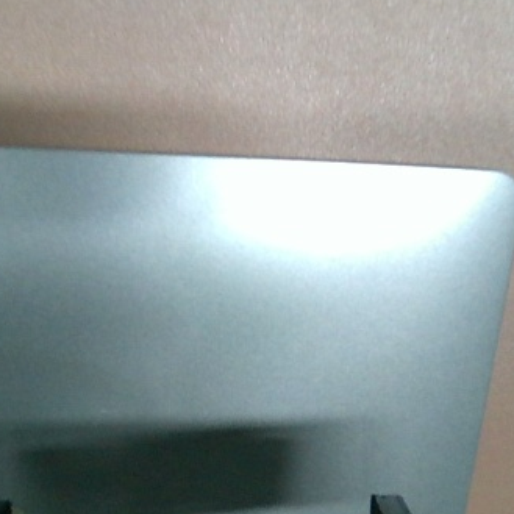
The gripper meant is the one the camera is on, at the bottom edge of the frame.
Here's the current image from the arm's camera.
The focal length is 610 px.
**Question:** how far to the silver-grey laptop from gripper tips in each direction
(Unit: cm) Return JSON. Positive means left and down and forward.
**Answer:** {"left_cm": 0.1, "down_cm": -4.2, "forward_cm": 0.8}

